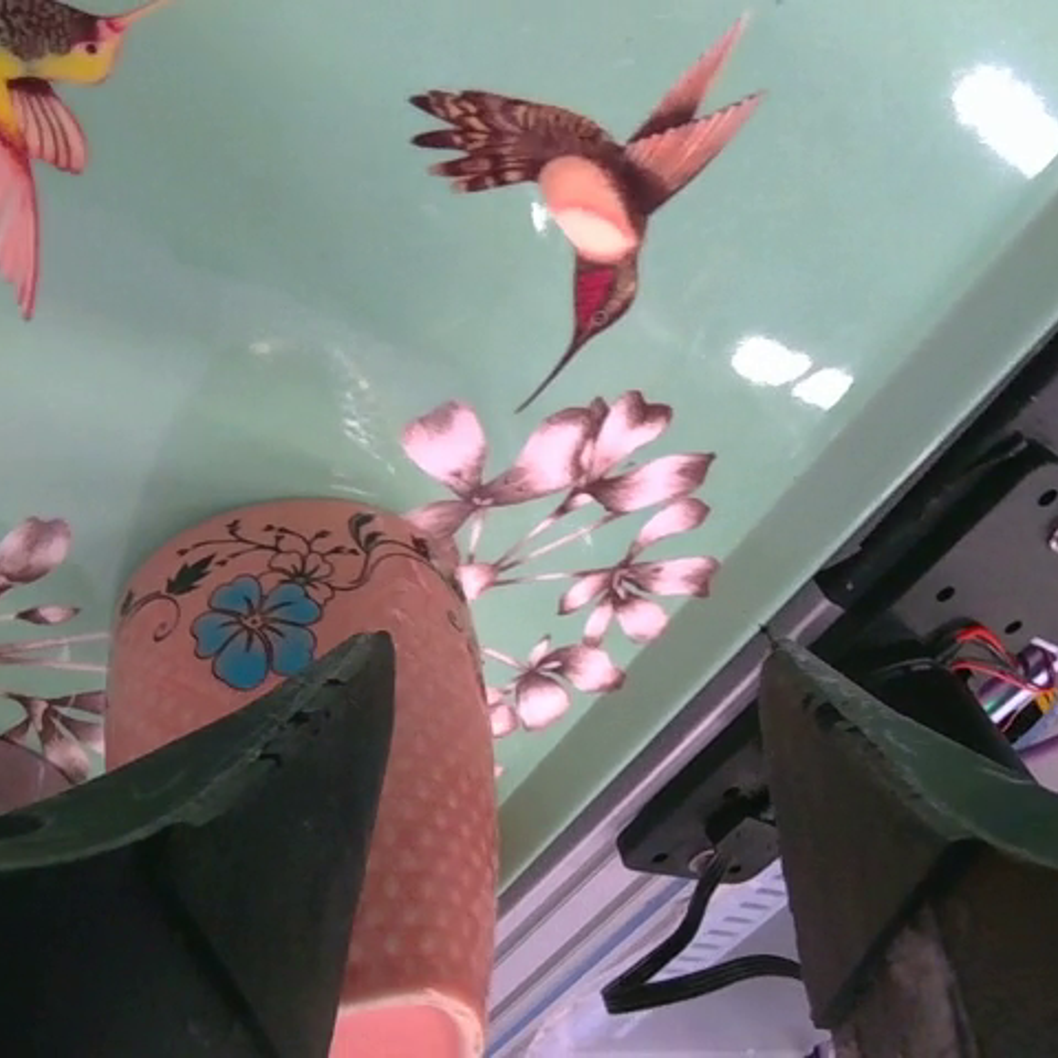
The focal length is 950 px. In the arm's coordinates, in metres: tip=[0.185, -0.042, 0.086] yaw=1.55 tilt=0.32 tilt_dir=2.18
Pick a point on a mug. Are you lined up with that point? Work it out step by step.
Mug: at (424, 761)
Spot straight below the gripper: (487, 416)
Error right in the image ~ -0.025 m
Error up in the image ~ -0.028 m
Image right, in the arm's axes = (cos(yaw), sin(yaw)) = (cos(1.55), sin(1.55)) = (0.021, 1.000)
Image up, in the arm's axes = (-sin(yaw), cos(yaw)) = (-1.000, 0.021)
Move = error right * image right + error up * image up = -0.025 * (0.021, 1.000) + (-0.028) * (-1.000, 0.021) = (0.027, -0.026) m
Goal = tip + move = (0.185, -0.042) + (0.027, -0.026) = (0.212, -0.068) m
Distance to move = sqrt(0.027**2 + (-0.026)**2) = 0.037 m
Lined up (within 0.02 m)? 0.037 >= 0.02, so no
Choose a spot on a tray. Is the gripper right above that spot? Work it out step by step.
Tray: at (309, 265)
Spot straight below the gripper: (487, 416)
Error right in the image ~ -0.031 m
Error up in the image ~ 0.038 m
Image right, in the arm's axes = (cos(yaw), sin(yaw)) = (cos(1.55), sin(1.55)) = (0.021, 1.000)
Image up, in the arm's axes = (-sin(yaw), cos(yaw)) = (-1.000, 0.021)
Move = error right * image right + error up * image up = -0.031 * (0.021, 1.000) + 0.038 * (-1.000, 0.021) = (-0.039, -0.030) m
Goal = tip + move = (0.185, -0.042) + (-0.039, -0.030) = (0.146, -0.072) m
Distance to move = sqrt((-0.039)**2 + (-0.030)**2) = 0.049 m
Lined up (within 0.02 m)? 0.049 >= 0.02, so no
